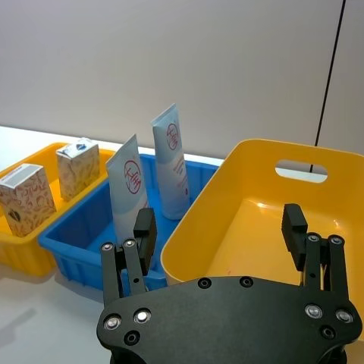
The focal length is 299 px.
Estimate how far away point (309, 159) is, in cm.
41.3
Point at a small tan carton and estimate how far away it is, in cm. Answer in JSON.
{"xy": [77, 169], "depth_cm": 46.4}
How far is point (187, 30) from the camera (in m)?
0.530
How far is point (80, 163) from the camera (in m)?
0.463
